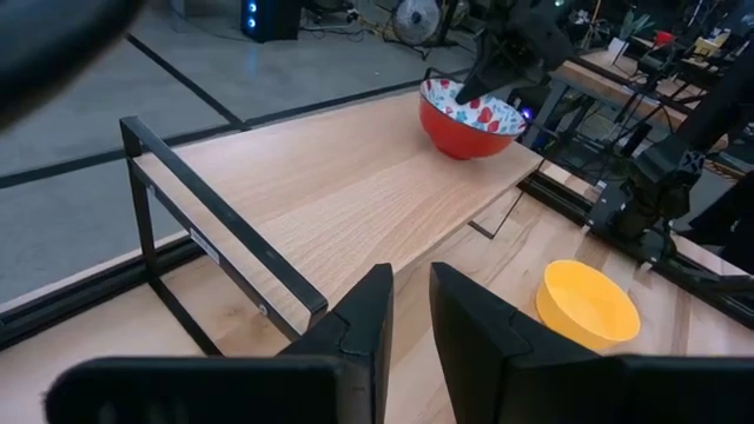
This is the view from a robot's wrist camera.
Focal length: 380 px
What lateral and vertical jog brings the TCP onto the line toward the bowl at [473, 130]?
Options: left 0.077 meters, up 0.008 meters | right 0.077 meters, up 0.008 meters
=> right 0.077 meters, up 0.008 meters
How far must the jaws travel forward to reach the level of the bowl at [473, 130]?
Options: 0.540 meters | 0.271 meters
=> 0.271 meters
